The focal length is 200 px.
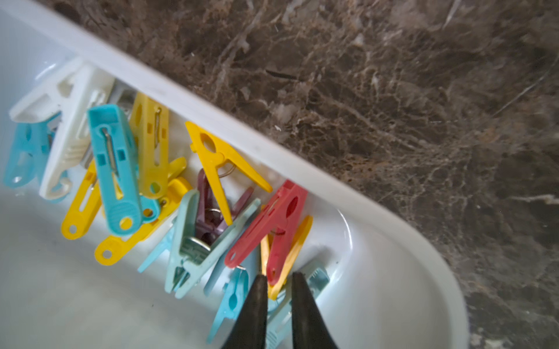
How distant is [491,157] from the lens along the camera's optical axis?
10.8 cm

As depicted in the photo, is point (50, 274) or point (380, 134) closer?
point (380, 134)

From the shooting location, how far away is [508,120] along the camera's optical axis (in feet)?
0.341

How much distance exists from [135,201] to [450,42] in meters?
0.167

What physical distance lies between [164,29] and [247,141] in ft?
0.343

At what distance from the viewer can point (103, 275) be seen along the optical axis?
0.141 meters

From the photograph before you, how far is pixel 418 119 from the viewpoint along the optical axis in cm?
10.7

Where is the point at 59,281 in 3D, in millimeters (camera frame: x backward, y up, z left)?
(-132, -68, 149)

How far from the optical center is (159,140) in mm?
101

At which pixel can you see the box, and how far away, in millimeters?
(212, 117), 50 millimeters

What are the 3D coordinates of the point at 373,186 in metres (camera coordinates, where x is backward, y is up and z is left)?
(-0.117, -0.007, -0.056)

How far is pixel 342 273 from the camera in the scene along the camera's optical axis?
12.5cm

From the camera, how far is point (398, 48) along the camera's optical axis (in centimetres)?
10.1

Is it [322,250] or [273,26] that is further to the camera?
[322,250]

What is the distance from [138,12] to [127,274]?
0.158 m

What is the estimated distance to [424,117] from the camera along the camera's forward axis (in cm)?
10.7

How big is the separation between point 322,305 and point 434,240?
81 mm

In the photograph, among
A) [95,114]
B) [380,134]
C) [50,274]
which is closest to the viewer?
[95,114]
